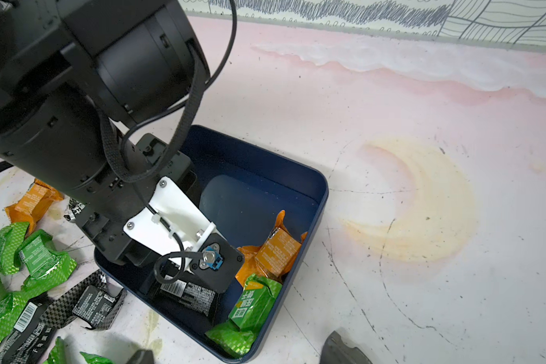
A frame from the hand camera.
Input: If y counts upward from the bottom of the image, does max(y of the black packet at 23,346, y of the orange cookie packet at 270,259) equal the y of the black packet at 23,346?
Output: No.
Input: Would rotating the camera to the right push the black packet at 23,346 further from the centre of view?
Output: Yes.
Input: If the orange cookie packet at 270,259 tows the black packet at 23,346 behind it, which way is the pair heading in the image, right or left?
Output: Right.
